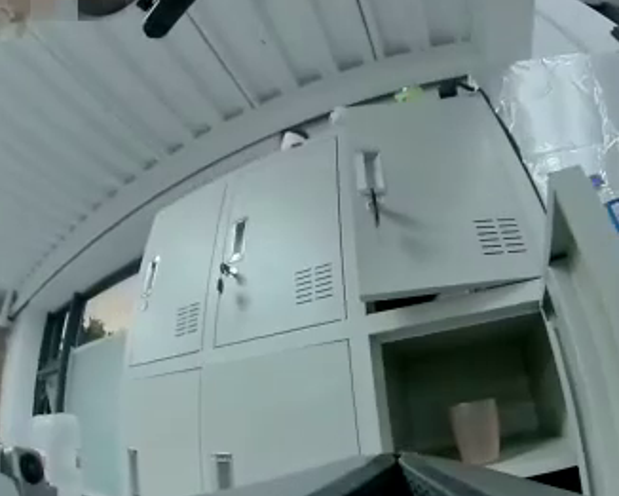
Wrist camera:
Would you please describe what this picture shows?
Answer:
The picture shows a tilted view of pale metal lockers with handles and vents, one lower compartment standing open with a pinkish cup inside, beneath a white ribbed ceiling and with a window at the left.
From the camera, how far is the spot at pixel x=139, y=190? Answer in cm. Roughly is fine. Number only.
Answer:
204
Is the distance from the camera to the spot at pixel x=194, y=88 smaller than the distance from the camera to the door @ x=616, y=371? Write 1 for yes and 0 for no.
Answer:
0
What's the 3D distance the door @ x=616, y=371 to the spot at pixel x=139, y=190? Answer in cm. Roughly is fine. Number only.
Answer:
243
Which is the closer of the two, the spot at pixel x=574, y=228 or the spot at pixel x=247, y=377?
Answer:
spot at pixel x=574, y=228
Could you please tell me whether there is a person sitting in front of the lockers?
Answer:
No, nobody is sitting in front of the lockers.
